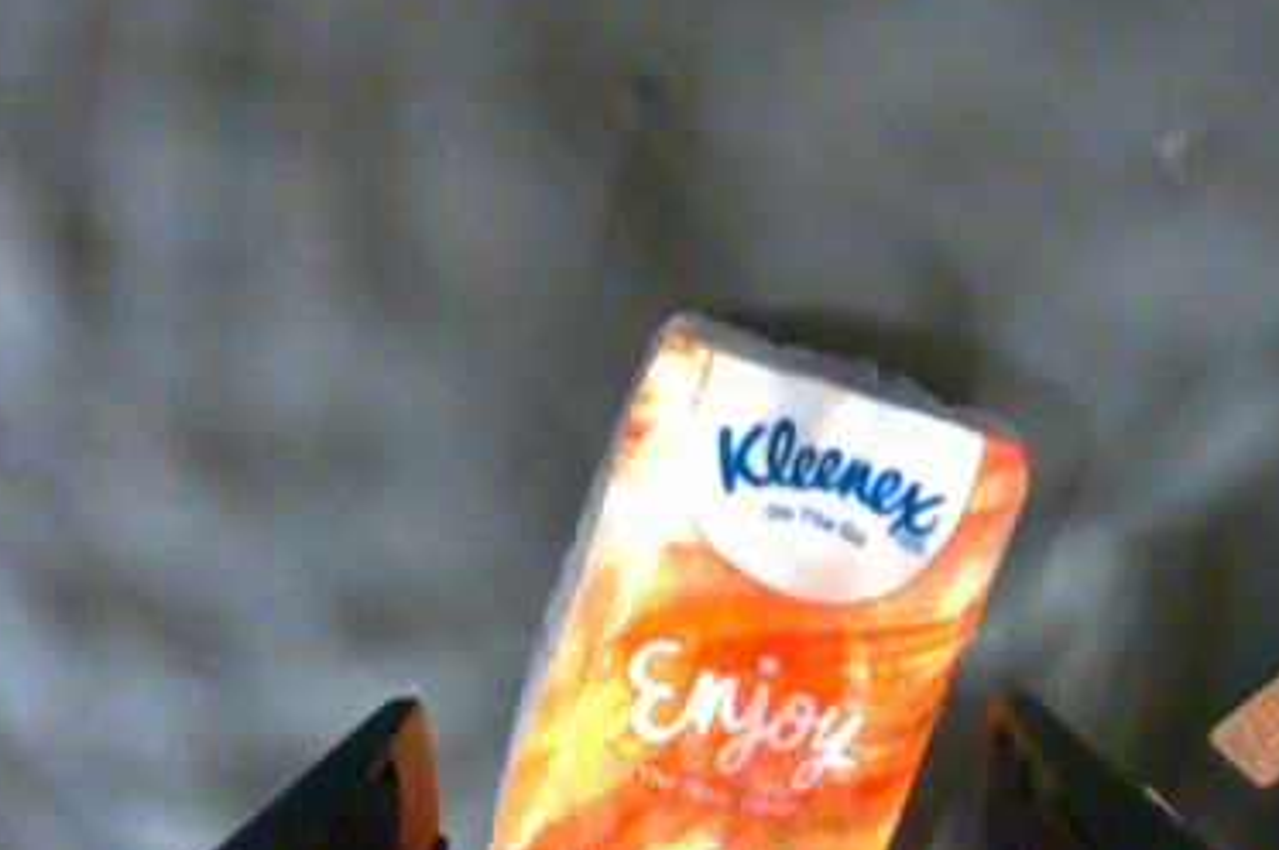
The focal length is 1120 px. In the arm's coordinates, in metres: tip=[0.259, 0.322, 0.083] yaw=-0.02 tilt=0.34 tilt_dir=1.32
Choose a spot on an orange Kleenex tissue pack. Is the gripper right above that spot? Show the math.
Orange Kleenex tissue pack: pixel (766, 656)
Spot straight below the gripper: (683, 613)
Offset right in the image ≈ 0.010 m
Offset up in the image ≈ -0.005 m
Image right, in the arm's axes = (cos(yaw), sin(yaw)) = (cos(-0.02), sin(-0.02)) = (1.000, -0.020)
Image up, in the arm's axes = (-sin(yaw), cos(yaw)) = (0.020, 1.000)
Move = offset right · image right + offset up · image up = 0.010 · (1.000, -0.020) + (-0.005) · (0.020, 1.000) = (0.010, -0.005) m
Target = tip + move = (0.259, 0.322) + (0.010, -0.005) = (0.269, 0.317) m
Distance to move = √(0.010² + (-0.005)²) = 0.011 m
Lined up (within 0.02 m)? 0.011 < 0.02, so yes
